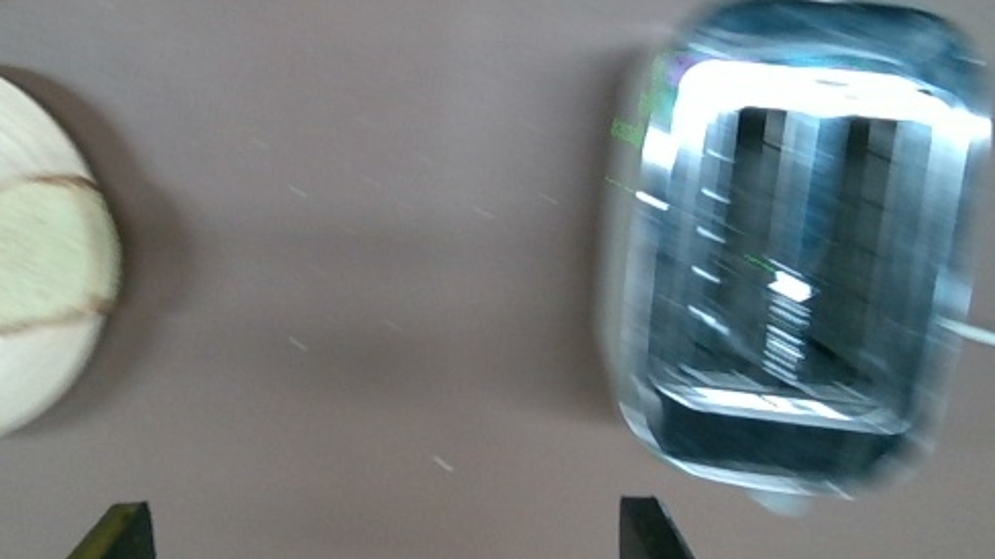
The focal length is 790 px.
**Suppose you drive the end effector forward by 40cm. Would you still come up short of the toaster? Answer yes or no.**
no

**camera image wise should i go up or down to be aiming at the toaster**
up

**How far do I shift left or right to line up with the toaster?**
right: 19.3cm

